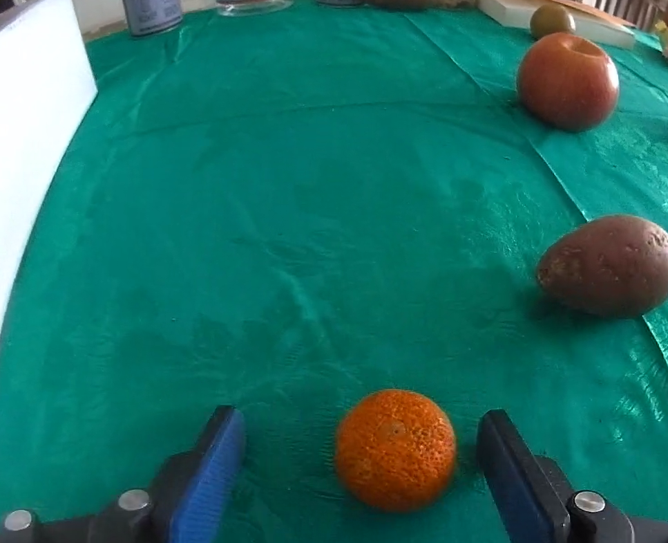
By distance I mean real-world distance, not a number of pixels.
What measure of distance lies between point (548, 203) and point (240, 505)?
0.183m

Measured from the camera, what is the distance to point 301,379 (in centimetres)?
13.1

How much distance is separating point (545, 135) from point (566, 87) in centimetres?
3.4

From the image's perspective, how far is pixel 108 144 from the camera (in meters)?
0.230

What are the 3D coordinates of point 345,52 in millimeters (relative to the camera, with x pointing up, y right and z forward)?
(173, 7, 305)

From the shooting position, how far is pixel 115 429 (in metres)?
0.119

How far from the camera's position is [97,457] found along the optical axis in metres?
0.113

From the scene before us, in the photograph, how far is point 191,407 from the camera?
4.91 inches

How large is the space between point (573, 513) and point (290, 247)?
134 millimetres

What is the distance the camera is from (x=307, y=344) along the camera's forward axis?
0.139 metres

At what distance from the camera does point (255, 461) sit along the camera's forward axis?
114mm

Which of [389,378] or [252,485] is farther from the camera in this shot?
[389,378]

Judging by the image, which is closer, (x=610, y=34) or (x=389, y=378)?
(x=389, y=378)

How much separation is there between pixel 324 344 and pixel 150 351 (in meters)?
0.062

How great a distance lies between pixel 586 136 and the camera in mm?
232

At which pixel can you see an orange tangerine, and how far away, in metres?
[396, 449], 0.094 metres

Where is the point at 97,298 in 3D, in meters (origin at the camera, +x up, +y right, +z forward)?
(-0.009, -0.097, 0.154)

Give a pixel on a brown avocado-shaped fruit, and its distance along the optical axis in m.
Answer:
(613, 264), 0.119 m

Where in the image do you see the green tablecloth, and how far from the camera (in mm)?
[296,194], 189 mm

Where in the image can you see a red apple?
(568, 83)

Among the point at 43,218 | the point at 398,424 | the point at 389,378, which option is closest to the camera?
the point at 398,424
